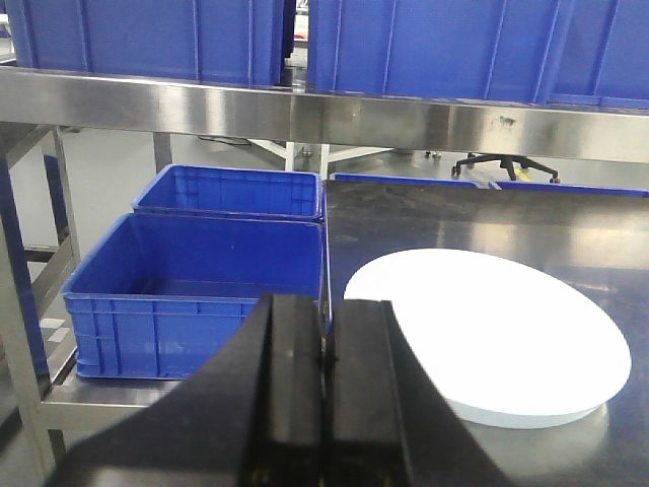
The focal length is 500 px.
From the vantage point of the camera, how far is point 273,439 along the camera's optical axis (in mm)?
77

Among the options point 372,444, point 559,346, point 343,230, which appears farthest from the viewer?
point 343,230

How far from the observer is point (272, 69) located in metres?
0.594

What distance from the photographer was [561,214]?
1.908ft

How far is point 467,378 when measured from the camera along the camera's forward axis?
304mm

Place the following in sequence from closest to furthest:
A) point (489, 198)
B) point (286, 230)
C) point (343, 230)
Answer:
1. point (343, 230)
2. point (489, 198)
3. point (286, 230)

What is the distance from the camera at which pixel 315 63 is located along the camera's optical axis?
604 millimetres

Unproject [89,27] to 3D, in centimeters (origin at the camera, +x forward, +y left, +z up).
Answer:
(56.1, 24.5, 21.2)

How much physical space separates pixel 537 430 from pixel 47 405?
2.566 feet

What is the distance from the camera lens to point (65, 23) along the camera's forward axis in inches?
21.99

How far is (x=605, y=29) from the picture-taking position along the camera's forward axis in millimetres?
585

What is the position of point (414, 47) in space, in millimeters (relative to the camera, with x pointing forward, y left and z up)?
(603, -121, 206)

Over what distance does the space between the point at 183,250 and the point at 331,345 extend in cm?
111.4

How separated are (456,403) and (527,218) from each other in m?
0.340

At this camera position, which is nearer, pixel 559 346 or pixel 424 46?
pixel 559 346

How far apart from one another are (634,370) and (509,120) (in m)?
0.336

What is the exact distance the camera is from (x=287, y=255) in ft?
3.854

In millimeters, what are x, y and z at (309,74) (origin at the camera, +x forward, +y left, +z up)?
(626, 3, 180)

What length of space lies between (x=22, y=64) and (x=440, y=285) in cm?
50.9

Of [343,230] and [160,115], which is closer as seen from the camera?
[343,230]

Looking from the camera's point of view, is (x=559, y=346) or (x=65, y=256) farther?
(x=65, y=256)

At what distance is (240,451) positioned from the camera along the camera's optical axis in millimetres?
61

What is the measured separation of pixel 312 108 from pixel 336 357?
1.648ft
